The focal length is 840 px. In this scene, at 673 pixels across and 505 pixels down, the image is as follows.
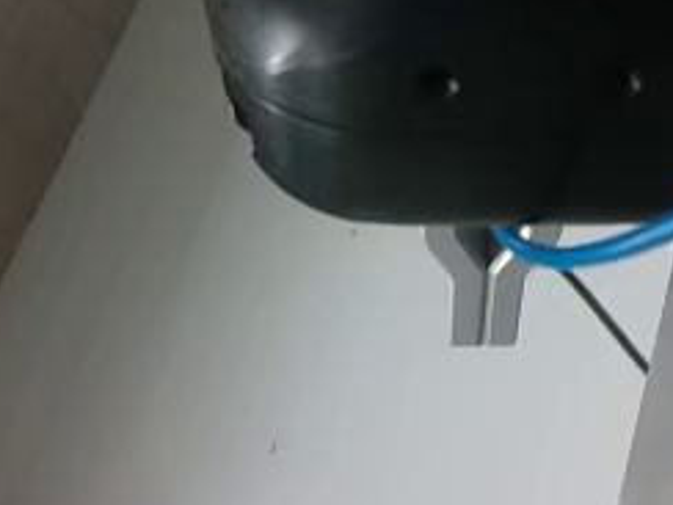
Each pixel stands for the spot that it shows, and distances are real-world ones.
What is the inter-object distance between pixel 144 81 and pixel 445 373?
4.822 ft

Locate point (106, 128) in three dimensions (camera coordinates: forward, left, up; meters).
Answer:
(2.376, 0.620, 0.334)

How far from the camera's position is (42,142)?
242.5 centimetres

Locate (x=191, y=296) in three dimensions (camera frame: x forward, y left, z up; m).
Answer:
(1.750, 0.294, -0.091)

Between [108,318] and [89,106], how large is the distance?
2.819 ft

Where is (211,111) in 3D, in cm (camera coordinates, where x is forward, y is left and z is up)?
(207.3, 29.7, 33.5)

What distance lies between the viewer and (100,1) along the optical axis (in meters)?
2.54

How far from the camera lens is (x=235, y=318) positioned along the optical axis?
5.328ft

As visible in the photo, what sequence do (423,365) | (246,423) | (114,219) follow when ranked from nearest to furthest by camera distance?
(423,365), (246,423), (114,219)

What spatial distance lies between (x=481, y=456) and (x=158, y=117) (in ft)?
4.65

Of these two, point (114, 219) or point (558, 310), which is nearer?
point (558, 310)

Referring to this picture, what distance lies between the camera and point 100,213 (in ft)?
7.11

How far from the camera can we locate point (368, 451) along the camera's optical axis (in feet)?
4.14

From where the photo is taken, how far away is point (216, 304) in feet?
5.53

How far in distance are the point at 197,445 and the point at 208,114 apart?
87.7cm

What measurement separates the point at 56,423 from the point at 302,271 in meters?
0.68

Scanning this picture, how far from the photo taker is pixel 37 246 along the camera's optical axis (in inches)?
90.50

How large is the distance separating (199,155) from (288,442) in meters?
0.85

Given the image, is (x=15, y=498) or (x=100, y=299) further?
(x=100, y=299)

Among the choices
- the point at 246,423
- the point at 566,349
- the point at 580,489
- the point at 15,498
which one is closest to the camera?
the point at 580,489

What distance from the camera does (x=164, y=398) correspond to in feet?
5.40

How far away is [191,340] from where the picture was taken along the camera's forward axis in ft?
5.50

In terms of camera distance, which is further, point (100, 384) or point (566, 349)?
point (100, 384)
